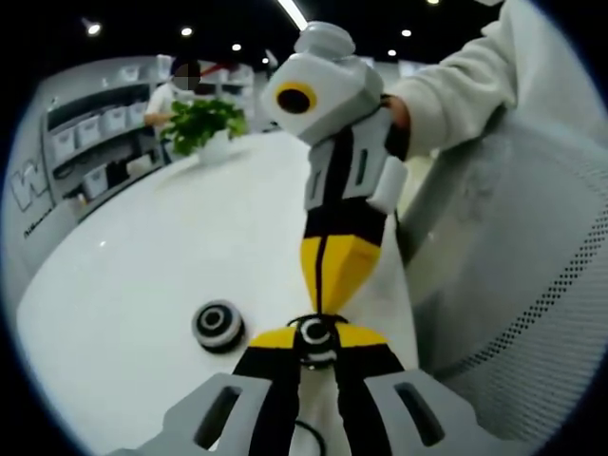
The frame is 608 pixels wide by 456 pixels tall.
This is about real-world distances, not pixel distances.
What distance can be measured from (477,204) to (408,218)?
104 mm

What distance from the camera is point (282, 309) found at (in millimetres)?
161

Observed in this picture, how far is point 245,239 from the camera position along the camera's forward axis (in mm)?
250

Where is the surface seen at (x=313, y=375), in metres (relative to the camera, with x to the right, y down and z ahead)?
(0.001, 0.096, 0.111)

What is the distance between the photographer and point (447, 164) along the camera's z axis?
0.19m

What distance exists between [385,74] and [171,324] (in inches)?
224.44

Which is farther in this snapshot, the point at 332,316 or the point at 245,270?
the point at 245,270

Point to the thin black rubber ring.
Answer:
(315, 320)

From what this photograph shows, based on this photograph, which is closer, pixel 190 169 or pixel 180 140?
pixel 180 140

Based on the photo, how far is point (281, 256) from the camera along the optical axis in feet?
0.72

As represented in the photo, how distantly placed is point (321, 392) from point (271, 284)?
4.34 inches

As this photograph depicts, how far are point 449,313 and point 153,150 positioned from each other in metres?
3.21

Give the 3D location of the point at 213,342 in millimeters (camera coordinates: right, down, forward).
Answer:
(-70, 77, 115)

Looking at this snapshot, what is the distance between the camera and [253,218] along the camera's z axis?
0.30 m

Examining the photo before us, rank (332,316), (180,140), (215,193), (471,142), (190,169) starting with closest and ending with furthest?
(332,316) < (471,142) < (215,193) < (180,140) < (190,169)

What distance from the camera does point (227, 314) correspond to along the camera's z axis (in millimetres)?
134

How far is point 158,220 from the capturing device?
0.33m

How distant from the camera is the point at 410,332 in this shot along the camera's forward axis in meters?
0.13
